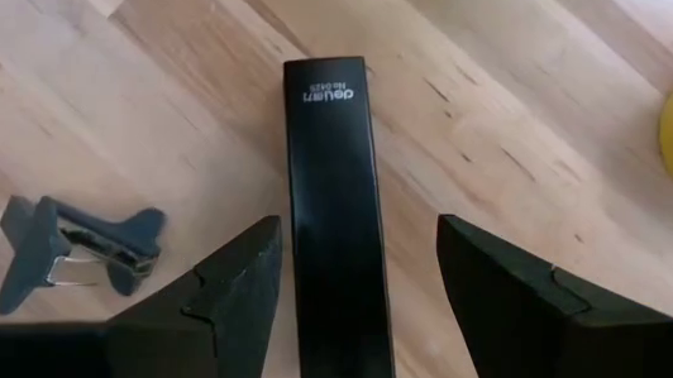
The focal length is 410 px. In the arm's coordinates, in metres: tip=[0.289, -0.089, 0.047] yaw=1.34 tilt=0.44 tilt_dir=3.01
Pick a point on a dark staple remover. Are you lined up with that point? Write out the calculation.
Dark staple remover: at (38, 247)
Spot straight below the gripper: (362, 225)
Gap right in the picture ~ -0.099 m
Gap up in the picture ~ -0.007 m
Picture right, in the arm's axes = (cos(yaw), sin(yaw)) = (cos(1.34), sin(1.34)) = (0.229, 0.973)
Picture up, in the arm's axes = (-sin(yaw), cos(yaw)) = (-0.973, 0.229)
Move = gap right * picture right + gap up * picture up = -0.099 * (0.229, 0.973) + (-0.007) * (-0.973, 0.229) = (-0.016, -0.098) m
Target = tip + move = (0.289, -0.089) + (-0.016, -0.098) = (0.273, -0.187) m
Distance to move = sqrt((-0.016)**2 + (-0.098)**2) = 0.099 m
Lined up (within 0.02 m)? 0.099 >= 0.02, so no
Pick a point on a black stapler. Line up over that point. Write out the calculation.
Black stapler: at (332, 186)
Spot straight below the gripper: (362, 225)
Gap right in the picture ~ -0.010 m
Gap up in the picture ~ 0.012 m
Picture right, in the arm's axes = (cos(yaw), sin(yaw)) = (cos(1.34), sin(1.34)) = (0.229, 0.973)
Picture up, in the arm's axes = (-sin(yaw), cos(yaw)) = (-0.973, 0.229)
Move = gap right * picture right + gap up * picture up = -0.010 * (0.229, 0.973) + 0.012 * (-0.973, 0.229) = (-0.014, -0.007) m
Target = tip + move = (0.289, -0.089) + (-0.014, -0.007) = (0.275, -0.096) m
Distance to move = sqrt((-0.014)**2 + (-0.007)**2) = 0.016 m
Already lined up (within 0.02 m)? 0.016 < 0.02, so yes
